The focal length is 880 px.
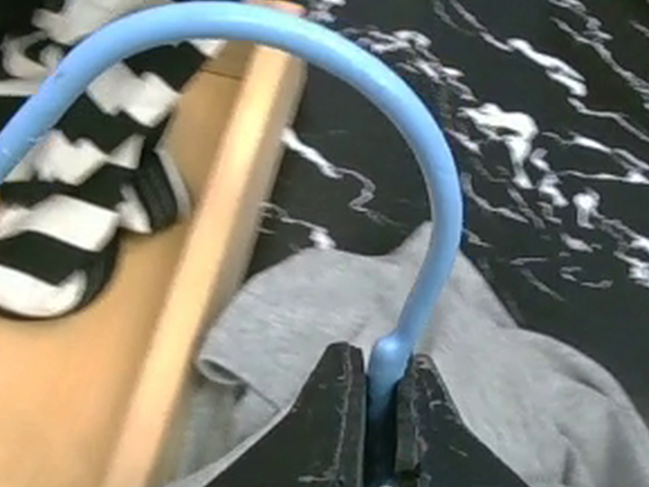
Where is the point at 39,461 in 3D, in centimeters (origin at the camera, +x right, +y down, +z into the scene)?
(-11.8, 9.1, 37.2)

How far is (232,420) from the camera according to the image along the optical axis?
0.339m

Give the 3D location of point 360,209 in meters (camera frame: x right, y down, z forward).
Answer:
(0.019, -0.017, 0.443)

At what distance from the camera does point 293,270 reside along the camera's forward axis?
36.4 cm

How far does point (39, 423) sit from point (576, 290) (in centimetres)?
25.2

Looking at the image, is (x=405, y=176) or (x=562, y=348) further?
(x=405, y=176)

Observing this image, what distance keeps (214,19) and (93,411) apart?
0.990ft

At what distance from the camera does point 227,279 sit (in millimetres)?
389

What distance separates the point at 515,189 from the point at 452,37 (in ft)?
0.356

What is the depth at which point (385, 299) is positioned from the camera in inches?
14.52

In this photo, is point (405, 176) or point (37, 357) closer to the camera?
point (37, 357)

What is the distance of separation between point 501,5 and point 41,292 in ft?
1.010

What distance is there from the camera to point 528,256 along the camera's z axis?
43.0 centimetres

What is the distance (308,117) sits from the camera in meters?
0.472

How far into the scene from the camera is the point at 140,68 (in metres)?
0.357

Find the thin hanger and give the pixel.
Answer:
[432,167]

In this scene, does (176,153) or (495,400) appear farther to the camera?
(176,153)

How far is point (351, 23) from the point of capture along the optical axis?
1.663 ft
